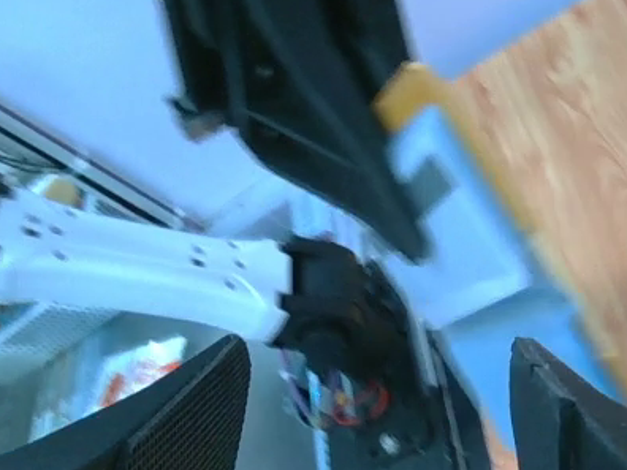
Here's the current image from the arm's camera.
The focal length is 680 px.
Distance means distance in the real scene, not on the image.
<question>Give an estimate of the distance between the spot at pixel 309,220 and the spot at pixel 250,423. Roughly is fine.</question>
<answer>around 0.23 m</answer>
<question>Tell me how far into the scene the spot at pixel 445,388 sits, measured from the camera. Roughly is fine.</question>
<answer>around 0.56 m</answer>
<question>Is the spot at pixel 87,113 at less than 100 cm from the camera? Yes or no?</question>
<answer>yes</answer>
